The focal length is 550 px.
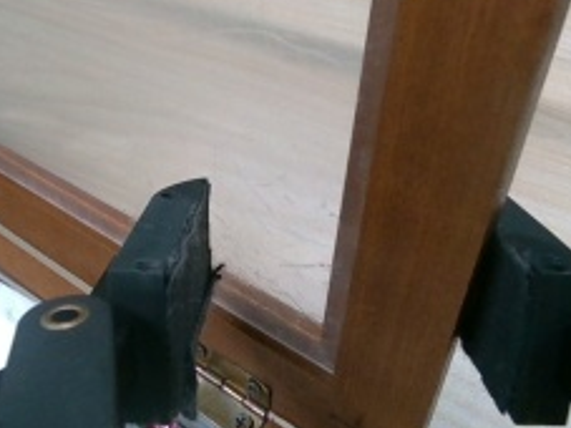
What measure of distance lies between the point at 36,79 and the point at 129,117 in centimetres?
4.6

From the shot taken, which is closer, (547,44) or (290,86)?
(547,44)

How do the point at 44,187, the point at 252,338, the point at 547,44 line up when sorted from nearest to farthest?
the point at 547,44
the point at 252,338
the point at 44,187

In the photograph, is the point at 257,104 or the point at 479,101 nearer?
the point at 479,101

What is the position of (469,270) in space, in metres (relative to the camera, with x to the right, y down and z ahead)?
(0.024, 0.007, 0.073)

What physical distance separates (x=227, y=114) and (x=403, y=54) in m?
0.037

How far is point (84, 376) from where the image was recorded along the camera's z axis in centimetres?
5.7

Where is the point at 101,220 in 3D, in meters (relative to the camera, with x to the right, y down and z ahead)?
(-0.047, 0.001, 0.140)

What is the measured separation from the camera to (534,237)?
0.076 metres

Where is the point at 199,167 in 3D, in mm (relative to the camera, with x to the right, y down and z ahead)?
(-16, -9, 103)

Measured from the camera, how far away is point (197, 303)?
0.282ft

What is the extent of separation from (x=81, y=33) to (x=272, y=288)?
0.223 ft

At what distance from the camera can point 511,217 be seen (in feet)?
0.266

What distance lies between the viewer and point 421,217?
0.072m

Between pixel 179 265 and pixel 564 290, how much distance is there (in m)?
0.050

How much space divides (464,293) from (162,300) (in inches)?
1.59

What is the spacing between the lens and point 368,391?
9.1cm

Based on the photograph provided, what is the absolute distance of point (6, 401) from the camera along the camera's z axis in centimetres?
5.3

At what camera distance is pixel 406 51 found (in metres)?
0.063

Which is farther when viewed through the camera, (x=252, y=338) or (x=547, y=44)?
(x=252, y=338)

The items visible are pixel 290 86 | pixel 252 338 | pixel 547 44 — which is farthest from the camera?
pixel 252 338

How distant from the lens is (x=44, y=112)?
0.491ft

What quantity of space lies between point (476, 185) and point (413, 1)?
23 millimetres
